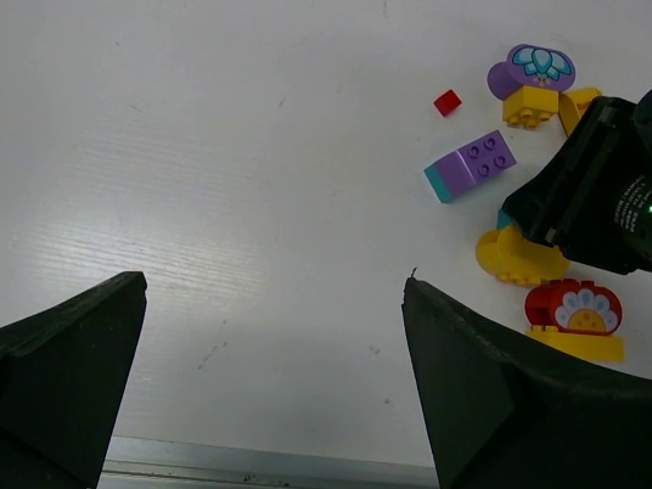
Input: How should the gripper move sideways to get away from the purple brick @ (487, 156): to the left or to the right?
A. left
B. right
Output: A.
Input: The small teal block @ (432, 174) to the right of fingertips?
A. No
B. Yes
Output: B.
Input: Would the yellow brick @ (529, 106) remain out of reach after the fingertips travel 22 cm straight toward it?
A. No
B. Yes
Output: B.
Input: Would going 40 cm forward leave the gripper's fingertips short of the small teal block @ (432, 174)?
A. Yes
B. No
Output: B.
